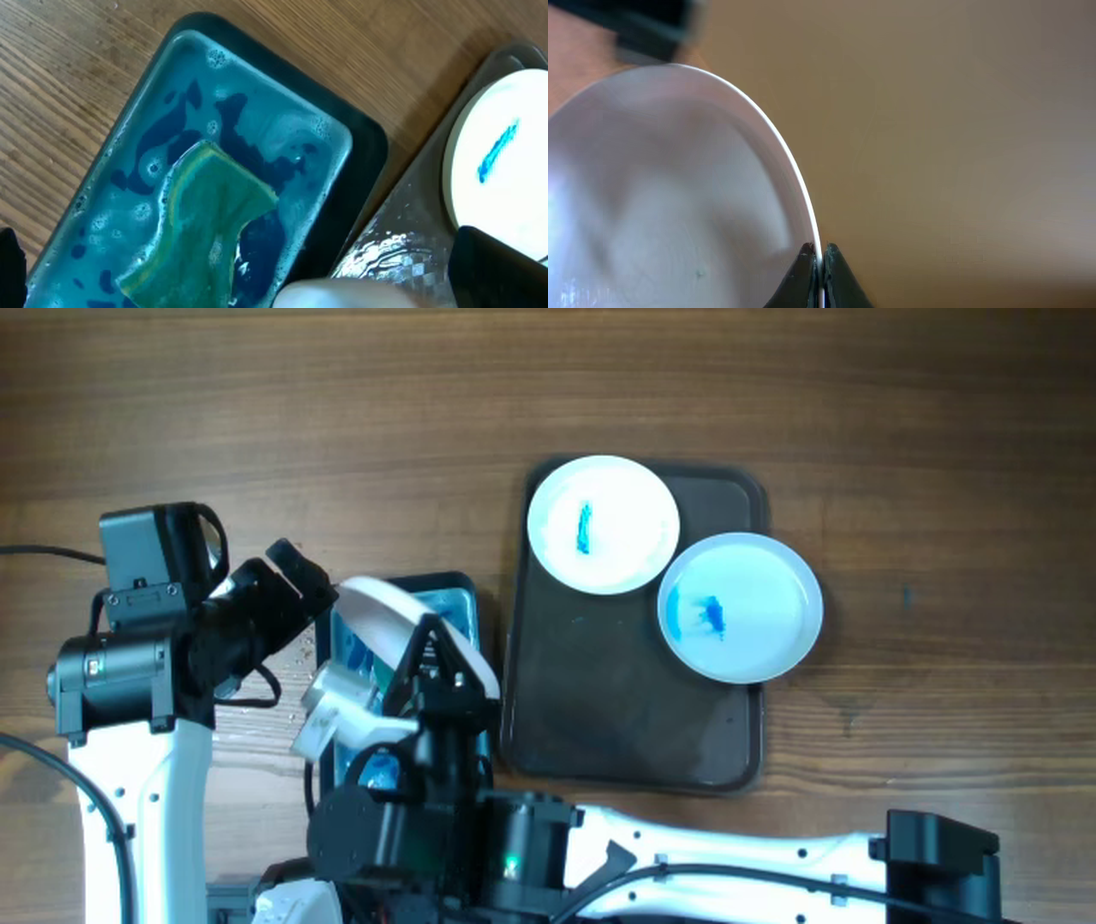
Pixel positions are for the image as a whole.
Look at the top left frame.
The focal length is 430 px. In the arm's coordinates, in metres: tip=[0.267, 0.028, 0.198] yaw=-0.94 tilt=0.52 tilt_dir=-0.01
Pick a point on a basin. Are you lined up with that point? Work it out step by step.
Basin: at (132, 146)
Spot straight below the gripper: (138, 134)
Error right in the picture ~ -0.004 m
Error up in the picture ~ -0.008 m
Picture right, in the arm's axes = (cos(yaw), sin(yaw)) = (cos(-0.94), sin(-0.94)) = (0.590, -0.808)
Picture up, in the arm's axes = (-sin(yaw), cos(yaw)) = (0.808, 0.590)
Move = error right * picture right + error up * picture up = -0.004 * (0.590, -0.808) + (-0.008) * (0.808, 0.590) = (-0.009, -0.001) m
New position = tip + move = (0.267, 0.028) + (-0.009, -0.001) = (0.258, 0.027) m
Length of the move = sqrt((-0.009)**2 + (-0.001)**2) = 0.009 m
Lined up (within 0.02 m)? 0.009 < 0.02, so yes
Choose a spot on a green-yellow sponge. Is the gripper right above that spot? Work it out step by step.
Green-yellow sponge: at (198, 237)
Spot straight below the gripper: (138, 134)
Error right in the picture ~ 0.036 m
Error up in the picture ~ -0.067 m
Picture right, in the arm's axes = (cos(yaw), sin(yaw)) = (cos(-0.94), sin(-0.94)) = (0.590, -0.808)
Picture up, in the arm's axes = (-sin(yaw), cos(yaw)) = (0.808, 0.590)
Move = error right * picture right + error up * picture up = 0.036 * (0.590, -0.808) + (-0.067) * (0.808, 0.590) = (-0.033, -0.069) m
New position = tip + move = (0.267, 0.028) + (-0.033, -0.069) = (0.234, -0.041) m
Length of the move = sqrt((-0.033)**2 + (-0.069)**2) = 0.076 m
Lined up (within 0.02 m)? 0.076 >= 0.02, so no
